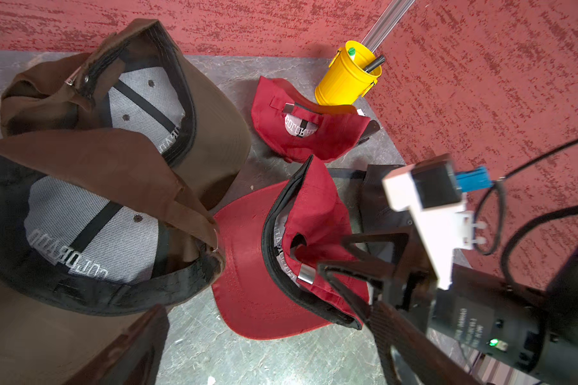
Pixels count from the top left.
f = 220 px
The baseball cap at column 283, row 226 — depth? I need it in mm. A rough figure will do. Say it as you would aloud. two hundred seventy-five millimetres
left or right of the gripper, the baseball cap at column 283, row 226? right
